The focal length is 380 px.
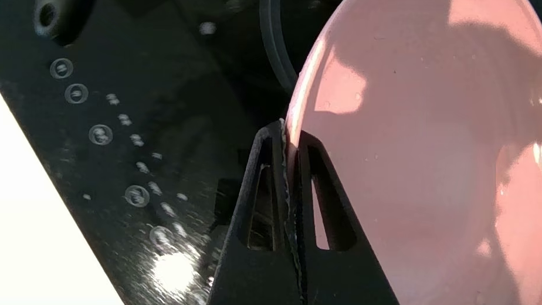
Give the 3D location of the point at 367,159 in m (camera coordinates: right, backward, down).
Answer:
(0.043, -0.174, 0.003)

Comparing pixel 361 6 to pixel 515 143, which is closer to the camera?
pixel 361 6

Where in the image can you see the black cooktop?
[153, 113]

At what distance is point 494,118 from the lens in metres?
0.209

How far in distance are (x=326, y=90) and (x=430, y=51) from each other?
0.063 meters

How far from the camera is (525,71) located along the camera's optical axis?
202 mm

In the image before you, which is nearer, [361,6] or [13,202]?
[361,6]

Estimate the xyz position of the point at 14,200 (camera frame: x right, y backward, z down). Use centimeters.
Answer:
(-19.6, -27.9, 3.7)

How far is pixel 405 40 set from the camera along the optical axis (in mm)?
173

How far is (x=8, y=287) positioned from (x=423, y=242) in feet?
0.977

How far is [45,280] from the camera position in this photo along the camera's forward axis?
27.9 cm

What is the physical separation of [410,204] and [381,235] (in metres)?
0.023

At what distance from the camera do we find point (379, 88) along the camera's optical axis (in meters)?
0.172

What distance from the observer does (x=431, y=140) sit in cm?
19.3

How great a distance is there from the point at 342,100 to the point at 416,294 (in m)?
0.107

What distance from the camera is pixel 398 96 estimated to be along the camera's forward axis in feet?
0.587

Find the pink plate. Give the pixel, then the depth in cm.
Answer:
(434,137), 19.4 cm

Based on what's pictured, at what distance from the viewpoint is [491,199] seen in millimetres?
215
